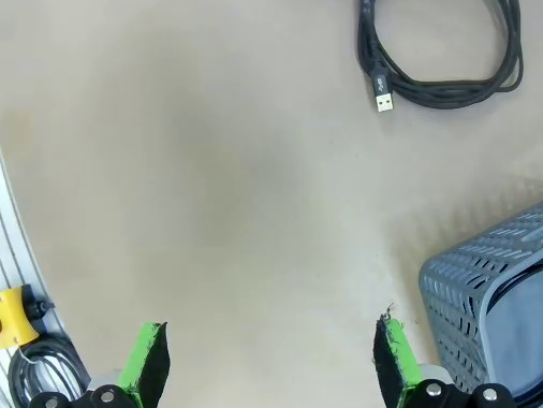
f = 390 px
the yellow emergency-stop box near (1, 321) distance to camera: 397 millimeters
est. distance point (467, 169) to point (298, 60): 169 millimeters
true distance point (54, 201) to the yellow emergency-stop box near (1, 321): 235 millimeters
